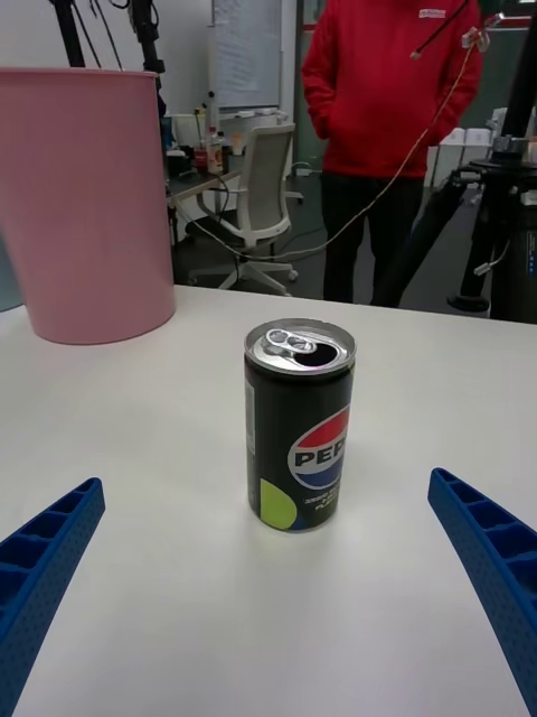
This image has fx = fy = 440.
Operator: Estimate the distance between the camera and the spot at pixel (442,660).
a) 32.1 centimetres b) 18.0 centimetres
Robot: b) 18.0 centimetres
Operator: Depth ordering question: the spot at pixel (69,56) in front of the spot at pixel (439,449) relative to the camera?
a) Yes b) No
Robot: b) No
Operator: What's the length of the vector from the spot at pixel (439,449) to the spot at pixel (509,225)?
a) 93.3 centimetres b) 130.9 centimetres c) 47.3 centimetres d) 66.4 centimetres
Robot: c) 47.3 centimetres
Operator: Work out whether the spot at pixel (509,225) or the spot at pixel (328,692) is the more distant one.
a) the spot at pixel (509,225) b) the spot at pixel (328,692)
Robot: a) the spot at pixel (509,225)
